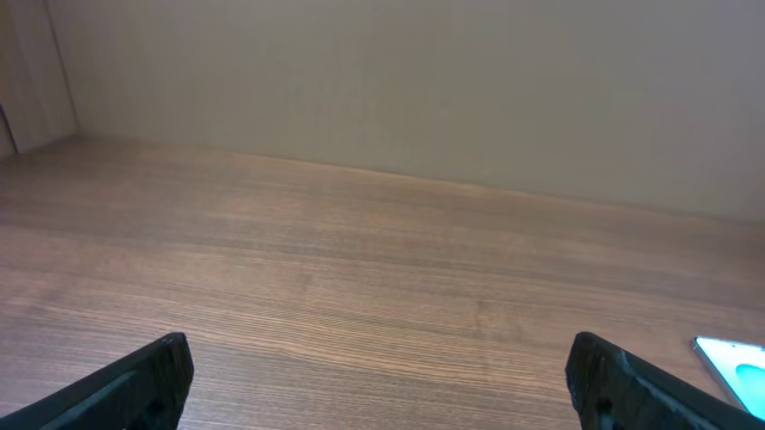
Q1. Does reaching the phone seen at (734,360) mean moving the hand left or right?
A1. right

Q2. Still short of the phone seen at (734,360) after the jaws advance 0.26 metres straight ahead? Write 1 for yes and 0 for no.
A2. 0

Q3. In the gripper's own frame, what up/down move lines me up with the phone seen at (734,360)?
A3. down 0.191 metres

